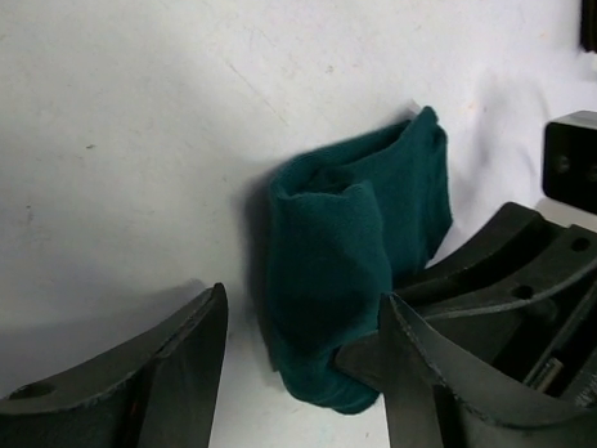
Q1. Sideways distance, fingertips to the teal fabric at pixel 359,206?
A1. Right by 0.017 m

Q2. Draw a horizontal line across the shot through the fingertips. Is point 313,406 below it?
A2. Yes

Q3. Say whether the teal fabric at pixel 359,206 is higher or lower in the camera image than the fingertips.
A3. Higher

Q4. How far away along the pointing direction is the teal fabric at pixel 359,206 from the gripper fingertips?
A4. About 0.030 m

